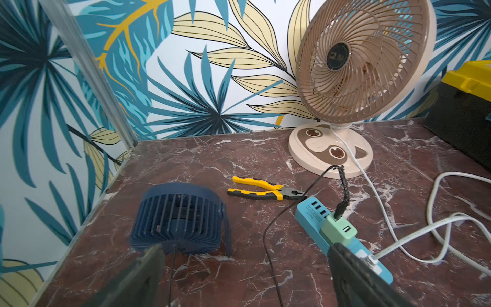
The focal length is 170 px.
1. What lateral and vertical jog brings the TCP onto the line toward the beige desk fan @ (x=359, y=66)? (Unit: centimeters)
right 20.5 / up 7.8
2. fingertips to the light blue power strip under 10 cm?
no
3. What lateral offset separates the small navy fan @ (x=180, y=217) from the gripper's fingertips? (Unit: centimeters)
left 8.5
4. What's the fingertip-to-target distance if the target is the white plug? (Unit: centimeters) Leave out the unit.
27.4
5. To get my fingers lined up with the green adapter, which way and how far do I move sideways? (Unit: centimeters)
right 13.9
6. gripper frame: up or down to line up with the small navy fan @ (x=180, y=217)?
down
